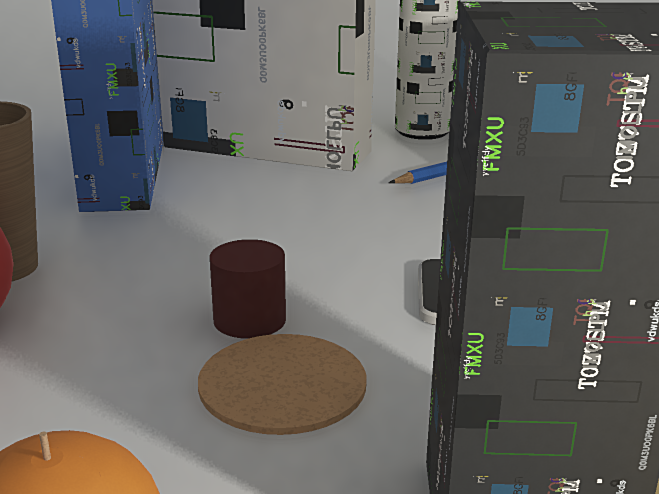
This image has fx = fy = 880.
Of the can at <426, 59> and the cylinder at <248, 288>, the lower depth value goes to the cylinder.
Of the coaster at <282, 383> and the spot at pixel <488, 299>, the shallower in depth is the spot at pixel <488, 299>.
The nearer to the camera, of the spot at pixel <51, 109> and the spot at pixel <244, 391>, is the spot at pixel <244, 391>.
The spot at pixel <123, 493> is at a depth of 30 cm.
